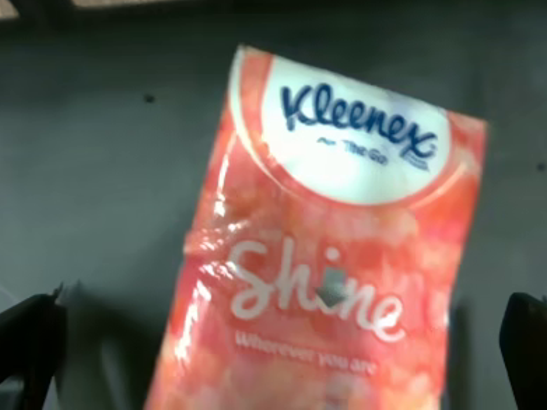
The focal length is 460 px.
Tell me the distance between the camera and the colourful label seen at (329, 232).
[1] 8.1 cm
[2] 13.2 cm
1

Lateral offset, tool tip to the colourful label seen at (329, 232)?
Right 0.9 cm

